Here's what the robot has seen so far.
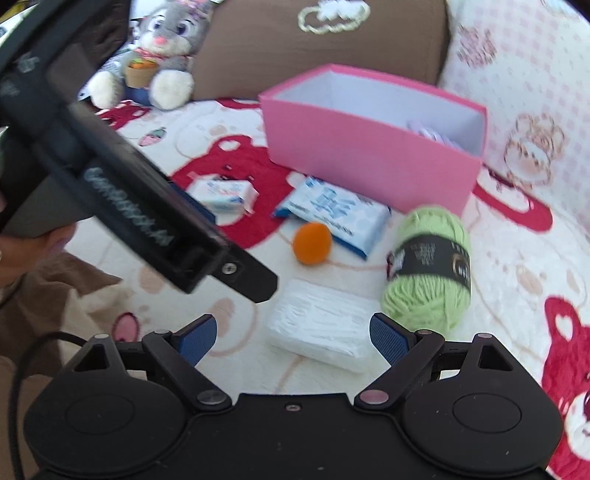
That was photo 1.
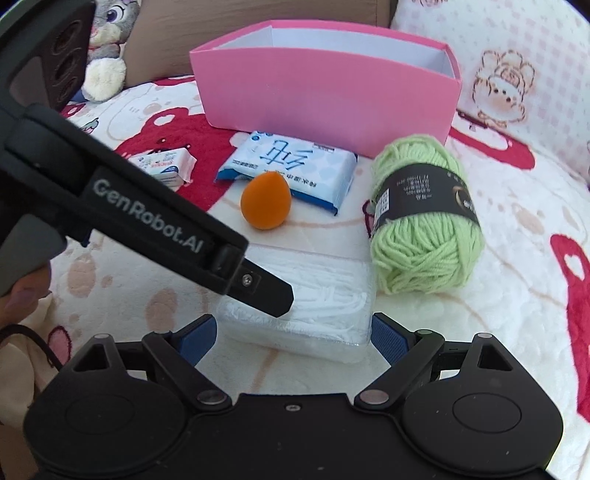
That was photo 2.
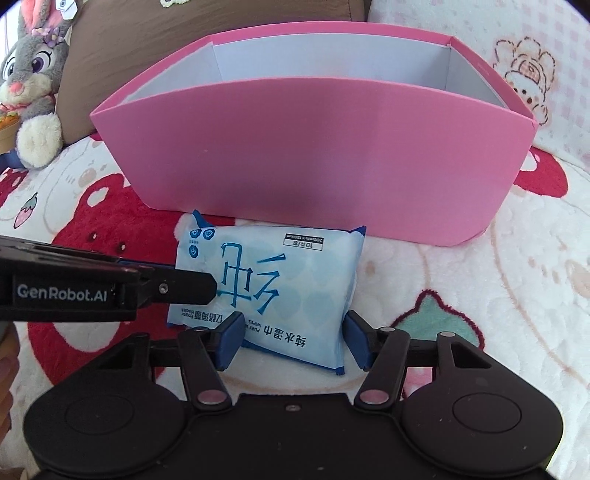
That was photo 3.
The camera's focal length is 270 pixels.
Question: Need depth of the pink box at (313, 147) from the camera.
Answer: Around 13.7 cm.

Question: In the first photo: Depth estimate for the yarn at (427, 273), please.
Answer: I'd estimate 19.5 cm.

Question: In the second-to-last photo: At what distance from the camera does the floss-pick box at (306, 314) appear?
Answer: Looks like 13.4 cm.

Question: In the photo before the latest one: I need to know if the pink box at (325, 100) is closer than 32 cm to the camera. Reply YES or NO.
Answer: YES

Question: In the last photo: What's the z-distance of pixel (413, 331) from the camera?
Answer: Around 14.5 cm.

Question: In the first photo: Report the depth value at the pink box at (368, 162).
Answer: Roughly 30.1 cm.

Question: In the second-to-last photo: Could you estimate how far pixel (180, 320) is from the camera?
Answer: 17.6 cm or so.

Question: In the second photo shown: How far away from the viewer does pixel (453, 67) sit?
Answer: That's 21.0 cm.

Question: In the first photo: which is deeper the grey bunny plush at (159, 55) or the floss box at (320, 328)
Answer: The grey bunny plush is deeper.

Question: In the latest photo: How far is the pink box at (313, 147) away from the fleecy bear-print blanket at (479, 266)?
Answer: Estimated: 13.7 cm.

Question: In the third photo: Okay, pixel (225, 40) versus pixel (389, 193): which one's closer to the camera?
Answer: Pixel (389, 193) is nearer the lens.

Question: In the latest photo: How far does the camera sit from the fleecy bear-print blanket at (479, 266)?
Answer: 15.9 cm from the camera.

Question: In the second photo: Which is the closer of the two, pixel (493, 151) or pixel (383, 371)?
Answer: Looks like pixel (383, 371).

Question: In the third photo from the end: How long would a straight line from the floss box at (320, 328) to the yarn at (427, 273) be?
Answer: That's roughly 9.6 cm.

